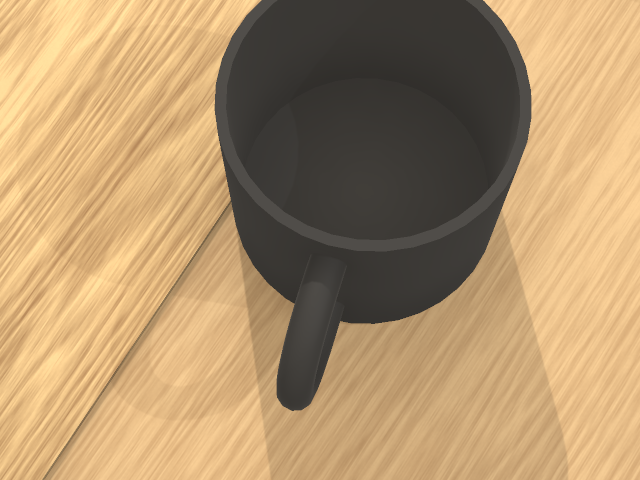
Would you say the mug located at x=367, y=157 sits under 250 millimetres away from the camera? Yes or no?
No.

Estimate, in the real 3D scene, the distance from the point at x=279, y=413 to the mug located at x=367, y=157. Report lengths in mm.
84 millimetres.

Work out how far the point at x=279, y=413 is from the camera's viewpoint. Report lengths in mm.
409 millimetres.

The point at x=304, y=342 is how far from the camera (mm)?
347 millimetres.

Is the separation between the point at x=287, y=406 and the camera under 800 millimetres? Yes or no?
Yes.

